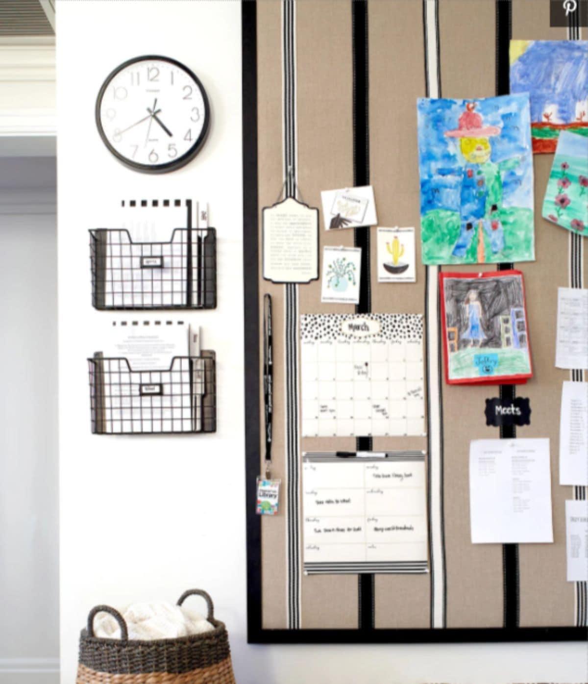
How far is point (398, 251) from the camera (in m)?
1.85
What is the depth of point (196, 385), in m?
1.81
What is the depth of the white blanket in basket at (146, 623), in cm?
160.1
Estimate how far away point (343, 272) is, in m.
1.84
